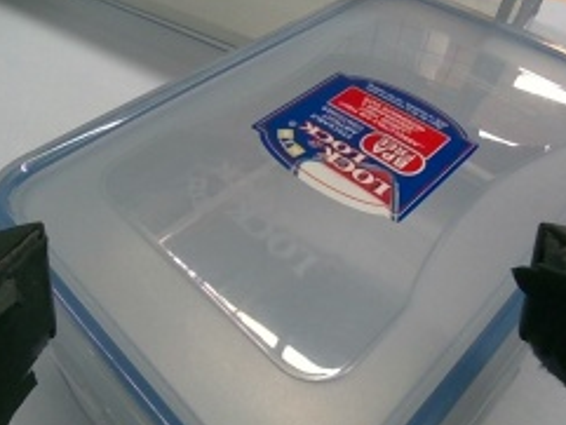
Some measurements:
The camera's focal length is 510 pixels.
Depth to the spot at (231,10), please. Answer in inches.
about 12.3 inches
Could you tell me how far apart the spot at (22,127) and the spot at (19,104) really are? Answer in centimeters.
about 2.0 centimeters
